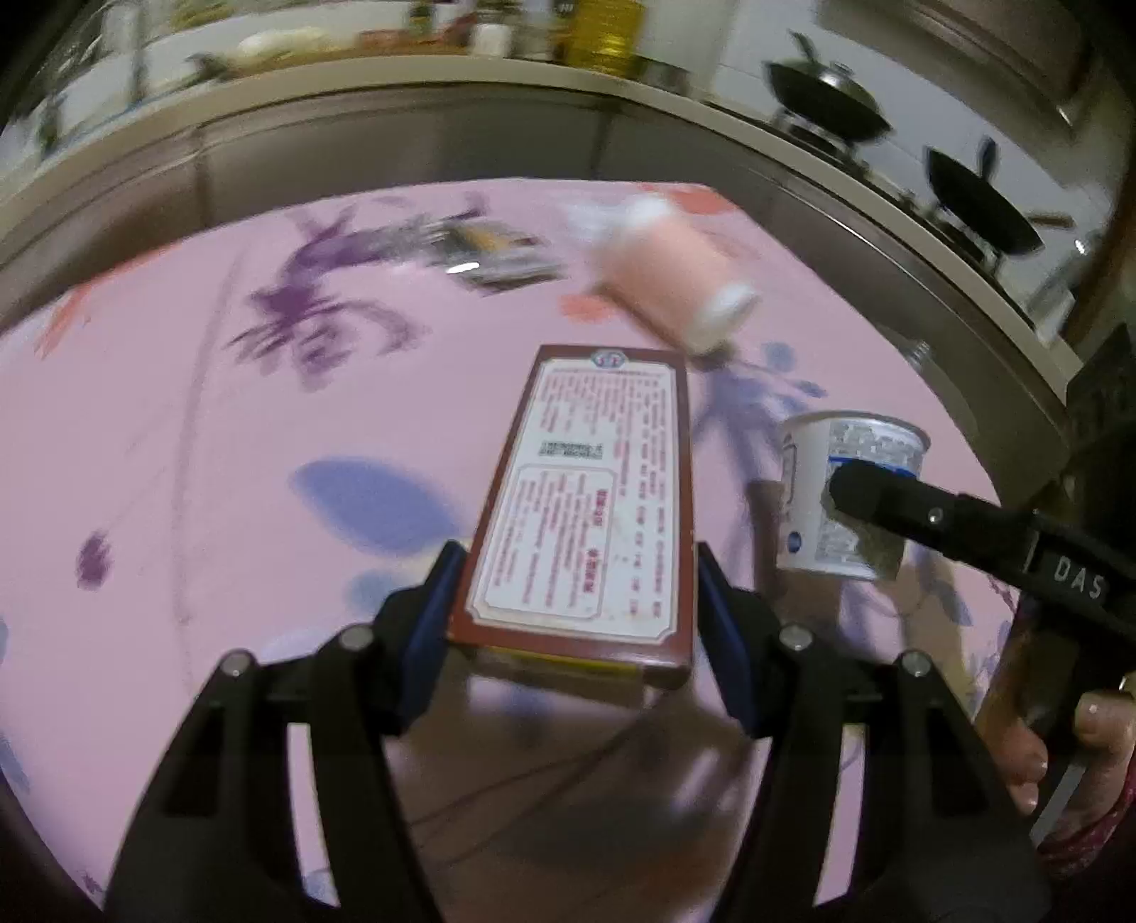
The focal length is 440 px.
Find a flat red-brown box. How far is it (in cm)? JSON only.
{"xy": [588, 497], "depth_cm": 11.3}
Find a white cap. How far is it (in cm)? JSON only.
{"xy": [723, 319], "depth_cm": 21.3}
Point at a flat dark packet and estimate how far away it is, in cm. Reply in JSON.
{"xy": [496, 253], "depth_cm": 22.9}
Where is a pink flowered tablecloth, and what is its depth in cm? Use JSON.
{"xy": [212, 462], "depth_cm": 13.6}
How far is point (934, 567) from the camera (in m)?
0.20
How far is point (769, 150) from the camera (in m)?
0.56
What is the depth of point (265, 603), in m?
0.12
